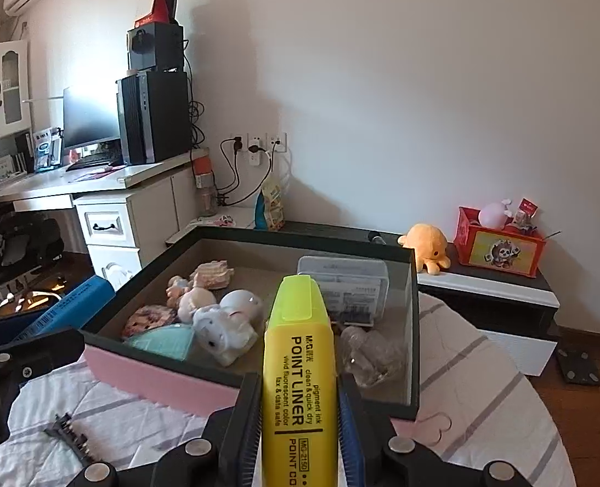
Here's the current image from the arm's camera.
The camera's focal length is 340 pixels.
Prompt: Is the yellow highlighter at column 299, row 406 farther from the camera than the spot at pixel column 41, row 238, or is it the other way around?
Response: spot at pixel column 41, row 238

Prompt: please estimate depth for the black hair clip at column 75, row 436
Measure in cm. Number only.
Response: 19.0

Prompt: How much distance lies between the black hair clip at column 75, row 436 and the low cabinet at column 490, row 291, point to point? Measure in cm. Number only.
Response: 115.3

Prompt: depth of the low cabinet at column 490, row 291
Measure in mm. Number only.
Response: 1002

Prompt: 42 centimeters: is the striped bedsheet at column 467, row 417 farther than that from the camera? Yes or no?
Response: No.

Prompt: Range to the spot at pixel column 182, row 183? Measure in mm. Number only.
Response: 1325

